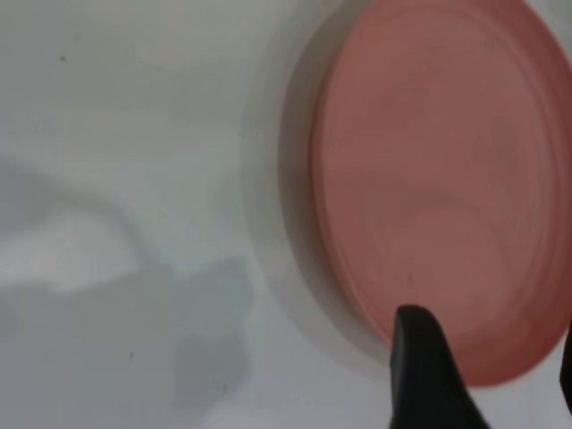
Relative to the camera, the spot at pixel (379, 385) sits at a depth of 9.0 inches.
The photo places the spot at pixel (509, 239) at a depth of 11.0 inches.
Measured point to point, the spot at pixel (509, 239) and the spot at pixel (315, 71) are 5.4 inches apart.
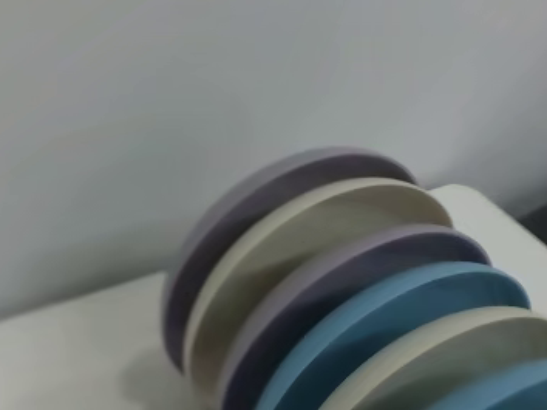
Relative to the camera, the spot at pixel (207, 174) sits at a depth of 25.3 inches.
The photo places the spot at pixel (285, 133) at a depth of 26.1 inches.
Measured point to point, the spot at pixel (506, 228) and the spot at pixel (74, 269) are 16.0 inches apart.
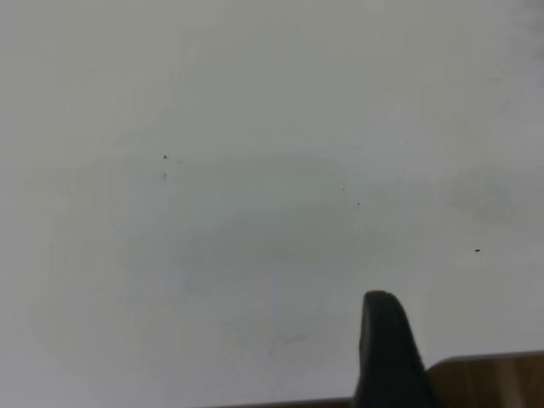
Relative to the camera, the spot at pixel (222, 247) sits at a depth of 17.0 inches.
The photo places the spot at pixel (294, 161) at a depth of 18.0 inches.
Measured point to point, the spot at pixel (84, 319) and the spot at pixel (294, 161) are 8.5 inches apart.
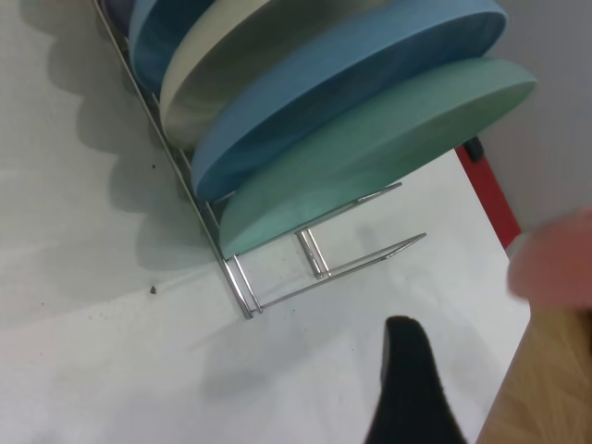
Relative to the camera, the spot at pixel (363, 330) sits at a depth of 16.2 inches.
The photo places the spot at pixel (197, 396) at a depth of 11.5 inches.
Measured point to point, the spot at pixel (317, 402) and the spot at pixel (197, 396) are 3.6 inches apart.
